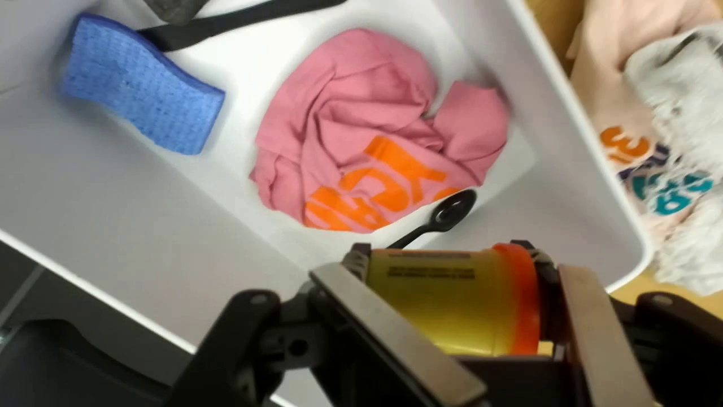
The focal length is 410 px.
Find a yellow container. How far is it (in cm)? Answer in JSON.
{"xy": [463, 293], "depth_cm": 13.3}
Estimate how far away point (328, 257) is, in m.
0.46
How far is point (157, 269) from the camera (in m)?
0.29
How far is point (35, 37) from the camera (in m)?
0.28
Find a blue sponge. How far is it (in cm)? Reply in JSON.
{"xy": [121, 75], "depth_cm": 32.1}
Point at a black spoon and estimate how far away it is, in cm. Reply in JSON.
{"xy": [453, 210], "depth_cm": 42.4}
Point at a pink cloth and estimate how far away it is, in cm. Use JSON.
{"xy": [360, 161], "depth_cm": 34.8}
